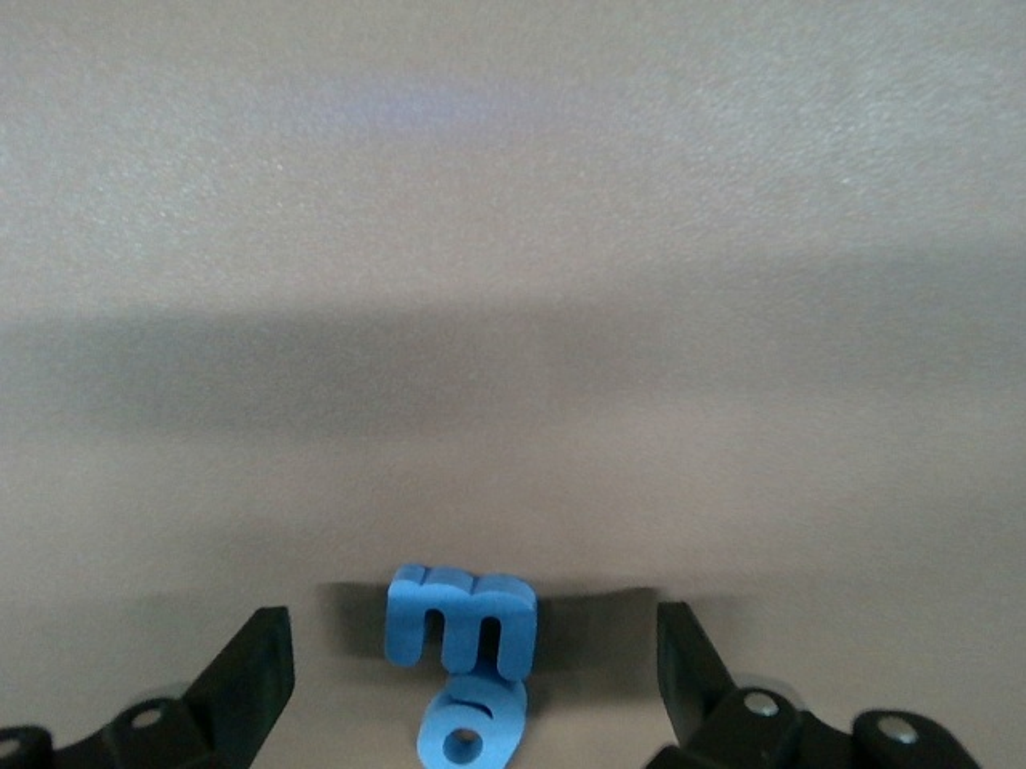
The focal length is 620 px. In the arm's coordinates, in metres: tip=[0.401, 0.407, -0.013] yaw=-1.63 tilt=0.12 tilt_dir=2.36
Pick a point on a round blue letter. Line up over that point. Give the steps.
Round blue letter: at (475, 724)
Going straight down, the gripper lands at: (475, 612)
Gap right in the picture ~ 0.002 m
Gap up in the picture ~ -0.021 m
Picture right, in the arm's axes = (cos(yaw), sin(yaw)) = (cos(-1.63), sin(-1.63)) = (-0.059, -0.998)
Picture up, in the arm's axes = (-sin(yaw), cos(yaw)) = (0.998, -0.059)
Move = gap right * picture right + gap up * picture up = 0.002 * (-0.059, -0.998) + (-0.021) * (0.998, -0.059) = (-0.021, -0.001) m
Target = tip + move = (0.401, 0.407) + (-0.021, -0.001) = (0.380, 0.406) m
Length of the move = sqrt((-0.021)**2 + (-0.001)**2) = 0.021 m
Lined up to begin with (within 0.02 m)? 0.021 >= 0.02, so no
